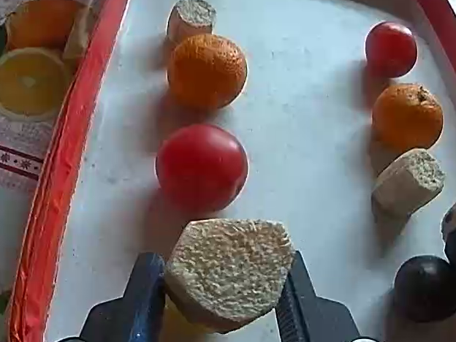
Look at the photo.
farther of the red tray at <63, 136> and the beige chunk at <229, 280> - The red tray.
the red tray at <63, 136> → the beige chunk at <229, 280> length - 7.6 centimetres.
gripper opening for the beige chunk at <229, 280> - 2.8 centimetres.
